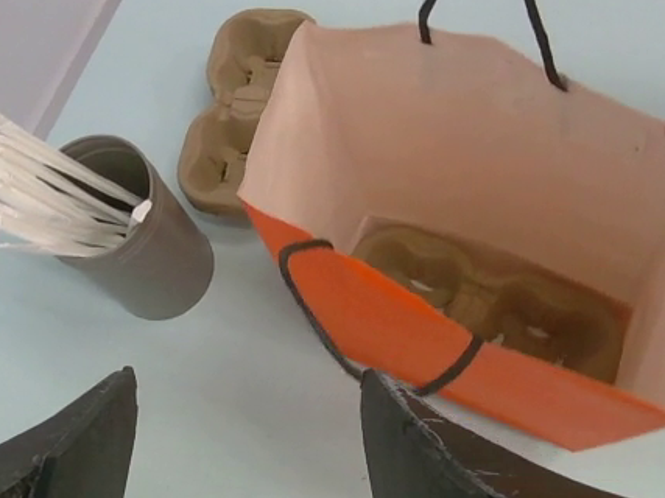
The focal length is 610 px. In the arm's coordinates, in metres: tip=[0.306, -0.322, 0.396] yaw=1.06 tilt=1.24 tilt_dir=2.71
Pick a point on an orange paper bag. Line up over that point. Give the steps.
Orange paper bag: pixel (432, 137)
Where the gripper would land: (358, 485)
Offset right in the image ≈ 0.073 m
Offset up in the image ≈ 0.209 m
Image right, in the arm's axes = (cos(yaw), sin(yaw)) = (cos(1.06), sin(1.06)) = (0.489, 0.872)
Image up, in the arm's axes = (-sin(yaw), cos(yaw)) = (-0.872, 0.489)
Move = offset right × image right + offset up × image up = 0.073 × (0.489, 0.872) + 0.209 × (-0.872, 0.489) = (-0.147, 0.166) m
Goal = tip + move = (0.306, -0.322) + (-0.147, 0.166) = (0.159, -0.156) m
Length of the move = √((-0.147)² + 0.166²) = 0.222 m
Lined up already (within 0.02 m)? 0.222 ≥ 0.02, so no
